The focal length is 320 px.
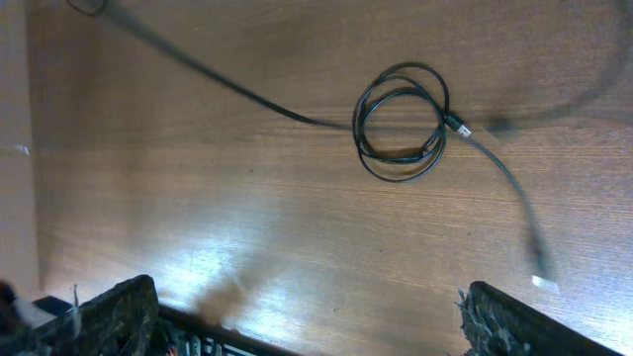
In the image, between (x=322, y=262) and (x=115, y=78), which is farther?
(x=115, y=78)

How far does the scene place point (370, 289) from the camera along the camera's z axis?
0.404m

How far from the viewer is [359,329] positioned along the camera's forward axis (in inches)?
16.34

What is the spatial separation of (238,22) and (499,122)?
38.9 centimetres

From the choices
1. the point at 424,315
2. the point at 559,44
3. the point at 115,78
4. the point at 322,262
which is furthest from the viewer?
the point at 115,78

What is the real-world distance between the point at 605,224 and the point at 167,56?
2.137 feet

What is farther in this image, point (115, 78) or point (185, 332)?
point (115, 78)

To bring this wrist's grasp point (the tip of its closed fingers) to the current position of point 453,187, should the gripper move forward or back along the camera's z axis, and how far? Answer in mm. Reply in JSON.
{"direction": "forward", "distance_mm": 257}

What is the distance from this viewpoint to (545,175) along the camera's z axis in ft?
1.018

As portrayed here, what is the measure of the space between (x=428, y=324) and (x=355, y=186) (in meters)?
0.183

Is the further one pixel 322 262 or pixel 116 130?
pixel 116 130

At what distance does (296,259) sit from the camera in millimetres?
457

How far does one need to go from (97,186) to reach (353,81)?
0.621m

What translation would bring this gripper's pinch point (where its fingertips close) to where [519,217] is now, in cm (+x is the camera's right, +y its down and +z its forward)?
(20.9, 0.5, 22.8)

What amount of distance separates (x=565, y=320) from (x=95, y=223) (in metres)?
0.838

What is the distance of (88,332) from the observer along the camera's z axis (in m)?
0.066

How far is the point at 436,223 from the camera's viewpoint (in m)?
0.362

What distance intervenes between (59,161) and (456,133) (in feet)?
2.921

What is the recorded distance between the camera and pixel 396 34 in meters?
0.374

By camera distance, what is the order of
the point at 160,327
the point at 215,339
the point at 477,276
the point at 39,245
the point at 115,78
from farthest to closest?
the point at 39,245
the point at 115,78
the point at 160,327
the point at 215,339
the point at 477,276

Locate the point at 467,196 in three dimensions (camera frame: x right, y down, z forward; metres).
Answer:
(0.165, 0.020, 0.345)

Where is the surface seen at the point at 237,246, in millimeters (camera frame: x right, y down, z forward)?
(-121, 110, 510)

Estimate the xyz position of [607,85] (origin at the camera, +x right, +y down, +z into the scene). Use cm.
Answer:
(26.3, -8.2, 28.5)

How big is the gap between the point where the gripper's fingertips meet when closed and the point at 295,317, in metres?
0.406

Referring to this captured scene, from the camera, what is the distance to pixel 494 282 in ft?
1.104

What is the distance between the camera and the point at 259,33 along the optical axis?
46.9 cm

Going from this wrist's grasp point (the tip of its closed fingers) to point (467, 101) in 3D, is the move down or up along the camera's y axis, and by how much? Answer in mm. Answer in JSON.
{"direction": "up", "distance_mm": 116}
